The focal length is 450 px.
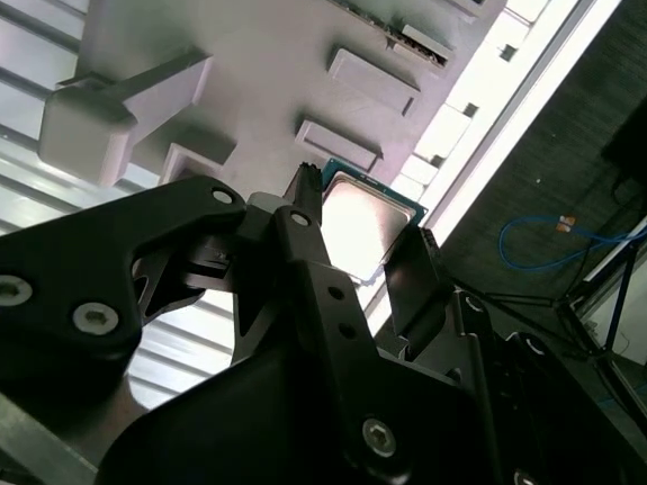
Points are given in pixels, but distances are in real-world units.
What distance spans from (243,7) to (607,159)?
120.0 cm

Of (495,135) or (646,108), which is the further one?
(646,108)

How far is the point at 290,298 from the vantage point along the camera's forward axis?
0.292ft

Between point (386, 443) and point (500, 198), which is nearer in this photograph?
point (386, 443)

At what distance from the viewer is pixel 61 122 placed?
158 mm

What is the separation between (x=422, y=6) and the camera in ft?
0.85

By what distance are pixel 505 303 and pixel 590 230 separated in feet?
1.04

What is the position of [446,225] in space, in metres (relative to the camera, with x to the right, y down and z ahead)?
(0.093, -0.013, 0.337)

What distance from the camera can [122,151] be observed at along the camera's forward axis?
6.56 inches

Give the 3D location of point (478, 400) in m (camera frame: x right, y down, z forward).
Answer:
(0.029, 0.029, 0.082)

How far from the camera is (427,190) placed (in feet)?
1.06

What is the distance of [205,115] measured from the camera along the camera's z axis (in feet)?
0.97

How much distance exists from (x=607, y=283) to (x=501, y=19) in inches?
45.49

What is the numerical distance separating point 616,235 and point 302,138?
1306 mm

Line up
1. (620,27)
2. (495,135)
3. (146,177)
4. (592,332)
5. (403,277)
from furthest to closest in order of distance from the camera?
(592,332) > (620,27) > (146,177) > (495,135) > (403,277)

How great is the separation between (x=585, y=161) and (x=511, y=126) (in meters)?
1.05

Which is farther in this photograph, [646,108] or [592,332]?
[592,332]

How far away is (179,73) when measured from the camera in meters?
0.23

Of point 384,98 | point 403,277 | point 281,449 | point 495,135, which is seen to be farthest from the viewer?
point 495,135

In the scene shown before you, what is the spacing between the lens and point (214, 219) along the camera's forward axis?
0.10 metres

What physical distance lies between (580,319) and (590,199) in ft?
1.11

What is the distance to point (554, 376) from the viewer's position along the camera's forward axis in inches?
4.12

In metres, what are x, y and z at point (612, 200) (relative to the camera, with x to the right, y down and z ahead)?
(0.802, -0.115, 1.213)
